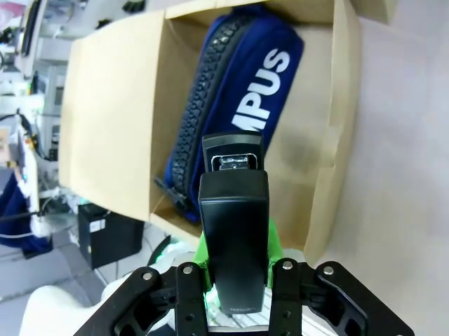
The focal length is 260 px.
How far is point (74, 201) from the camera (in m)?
1.82
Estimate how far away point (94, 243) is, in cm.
163.6
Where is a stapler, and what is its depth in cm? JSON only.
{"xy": [233, 210], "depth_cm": 9.7}
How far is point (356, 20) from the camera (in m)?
0.17
